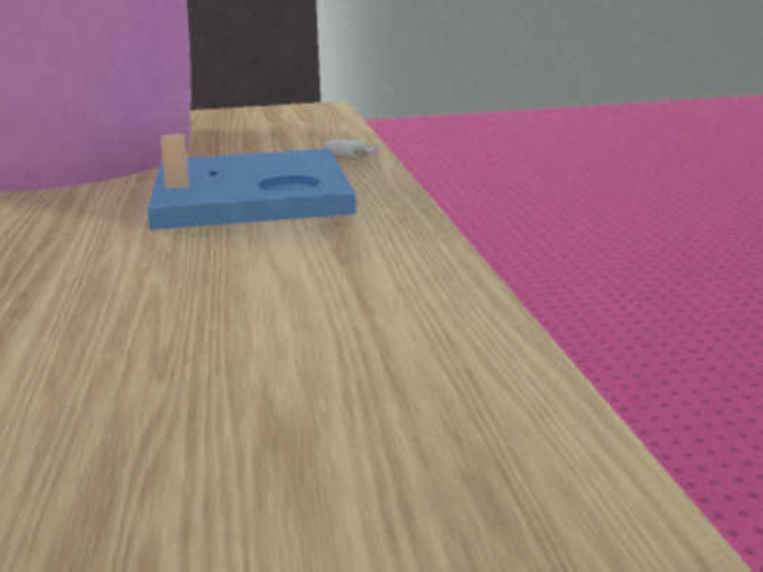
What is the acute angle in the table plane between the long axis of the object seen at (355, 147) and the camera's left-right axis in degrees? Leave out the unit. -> 36
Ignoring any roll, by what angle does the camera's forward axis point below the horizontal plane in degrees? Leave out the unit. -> 22
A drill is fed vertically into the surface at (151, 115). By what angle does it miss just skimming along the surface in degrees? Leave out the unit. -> 6
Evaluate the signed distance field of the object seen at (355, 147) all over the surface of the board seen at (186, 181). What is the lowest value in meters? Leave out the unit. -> 0.017
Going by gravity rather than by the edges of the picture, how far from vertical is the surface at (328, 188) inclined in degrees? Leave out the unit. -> 89
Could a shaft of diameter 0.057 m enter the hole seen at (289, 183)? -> nope
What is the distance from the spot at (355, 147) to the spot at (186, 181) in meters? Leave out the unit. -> 0.134
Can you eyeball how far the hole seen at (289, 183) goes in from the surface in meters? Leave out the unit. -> 0.005
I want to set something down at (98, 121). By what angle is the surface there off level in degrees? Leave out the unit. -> 85
